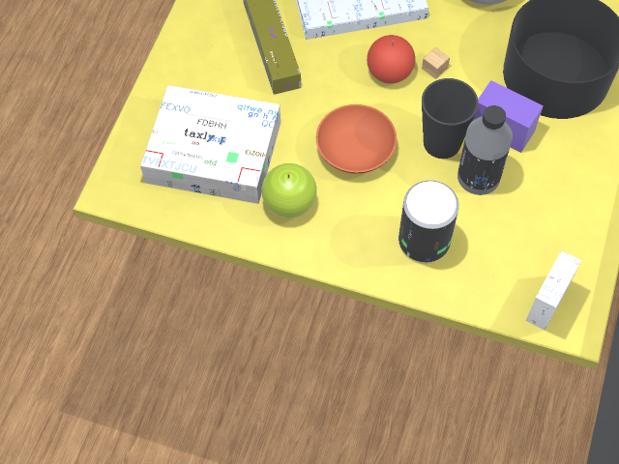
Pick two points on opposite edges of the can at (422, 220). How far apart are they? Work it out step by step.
Real size ≈ 7.1 cm
Edge pixels: (402, 217), (454, 225)
Size in pixels = sqrt((454 - 402)^2 + (225 - 217)^2) = 53 px
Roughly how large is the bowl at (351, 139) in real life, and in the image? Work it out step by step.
Real size ≈ 11.7 cm
Edge pixels: (316, 139), (396, 139)
Size in pixels = 396 - 316 = 80 px
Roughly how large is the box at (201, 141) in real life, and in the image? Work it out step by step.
Real size ≈ 17.7 cm
Edge pixels: (151, 132), (271, 154)
Size in pixels = sqrt((271 - 151)^2 + (154 - 132)^2) = 122 px
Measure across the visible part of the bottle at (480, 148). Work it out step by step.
Real size ≈ 6.0 cm
Edge pixels: (465, 144), (507, 156)
Size in pixels = sqrt((507 - 465)^2 + (156 - 144)^2) = 44 px
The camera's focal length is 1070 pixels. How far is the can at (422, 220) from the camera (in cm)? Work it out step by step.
Depth = focal length * real size / size in pixels = 1070 * 7.1 / 53 = 143.3 cm
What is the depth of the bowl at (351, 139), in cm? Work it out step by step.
Depth = focal length * real size / size in pixels = 1070 * 11.7 / 80 = 156.5 cm
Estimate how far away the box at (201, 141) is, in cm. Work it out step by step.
Depth = focal length * real size / size in pixels = 1070 * 17.7 / 122 = 155.2 cm
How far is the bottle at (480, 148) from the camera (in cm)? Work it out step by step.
Depth = focal length * real size / size in pixels = 1070 * 6.0 / 44 = 145.9 cm
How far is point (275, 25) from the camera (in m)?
1.651
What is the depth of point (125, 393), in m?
2.374
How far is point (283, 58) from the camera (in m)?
1.621
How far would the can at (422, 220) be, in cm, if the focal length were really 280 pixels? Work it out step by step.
Depth = focal length * real size / size in pixels = 280 * 7.1 / 53 = 37.5 cm
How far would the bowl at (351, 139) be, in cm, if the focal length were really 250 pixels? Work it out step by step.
Depth = focal length * real size / size in pixels = 250 * 11.7 / 80 = 36.6 cm
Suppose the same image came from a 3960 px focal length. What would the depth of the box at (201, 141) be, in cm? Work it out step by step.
Depth = focal length * real size / size in pixels = 3960 * 17.7 / 122 = 574.5 cm
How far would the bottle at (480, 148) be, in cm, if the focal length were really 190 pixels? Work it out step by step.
Depth = focal length * real size / size in pixels = 190 * 6.0 / 44 = 25.9 cm
